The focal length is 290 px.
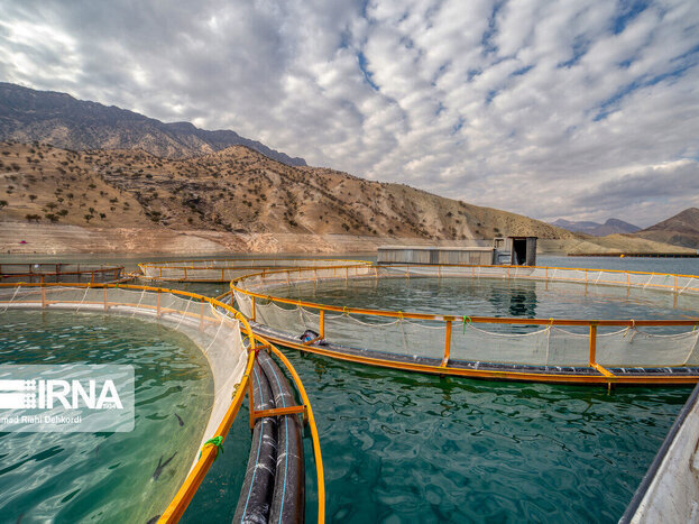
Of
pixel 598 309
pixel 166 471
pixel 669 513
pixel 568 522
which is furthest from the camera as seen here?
pixel 598 309

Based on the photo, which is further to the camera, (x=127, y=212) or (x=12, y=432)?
(x=127, y=212)

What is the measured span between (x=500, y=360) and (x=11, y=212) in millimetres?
83805

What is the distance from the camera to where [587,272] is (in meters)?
28.4

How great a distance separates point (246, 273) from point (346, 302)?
52.1 feet

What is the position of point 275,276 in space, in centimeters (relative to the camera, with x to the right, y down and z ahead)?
(-661, 139, 2703)

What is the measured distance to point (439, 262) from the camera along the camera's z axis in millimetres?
45198

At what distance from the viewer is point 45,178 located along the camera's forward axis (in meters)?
71.0

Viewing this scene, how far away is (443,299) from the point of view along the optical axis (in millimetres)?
20900

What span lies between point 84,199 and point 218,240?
2951 centimetres

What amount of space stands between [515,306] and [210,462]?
802 inches

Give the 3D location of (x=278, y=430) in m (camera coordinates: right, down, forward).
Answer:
(-1.14, 2.79, 4.87)

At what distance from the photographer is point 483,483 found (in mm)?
4585

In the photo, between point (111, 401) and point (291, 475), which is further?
point (111, 401)

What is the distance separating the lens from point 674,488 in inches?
119

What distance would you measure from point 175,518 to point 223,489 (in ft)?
9.05

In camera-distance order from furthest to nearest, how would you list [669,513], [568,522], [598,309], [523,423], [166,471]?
[598,309], [523,423], [166,471], [568,522], [669,513]

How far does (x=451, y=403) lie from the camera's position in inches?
276

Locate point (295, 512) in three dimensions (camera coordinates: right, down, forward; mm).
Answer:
(-569, 2739, 3209)

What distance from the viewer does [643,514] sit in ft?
8.00

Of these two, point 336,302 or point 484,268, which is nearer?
point 336,302

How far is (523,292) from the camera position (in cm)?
2440

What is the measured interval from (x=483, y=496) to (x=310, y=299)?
17197 mm
